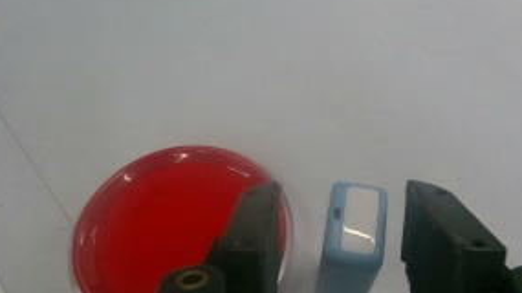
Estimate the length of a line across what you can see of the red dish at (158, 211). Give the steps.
Physical size ≈ 7.1 cm
Edges: (83, 292), (226, 150)
Size in pixels = √((226 - 83)² + (292 - 150)²) = 202 px
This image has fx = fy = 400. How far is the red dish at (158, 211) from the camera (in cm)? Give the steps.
Distance = focal length · physical size / size in pixels = 400 · 7.1 / 202 = 14.1 cm
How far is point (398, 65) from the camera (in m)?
0.22
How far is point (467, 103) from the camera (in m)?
0.20
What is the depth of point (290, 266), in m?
0.15
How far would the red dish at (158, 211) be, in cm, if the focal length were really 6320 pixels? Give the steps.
Distance = focal length · physical size / size in pixels = 6320 · 7.1 / 202 = 222.1 cm
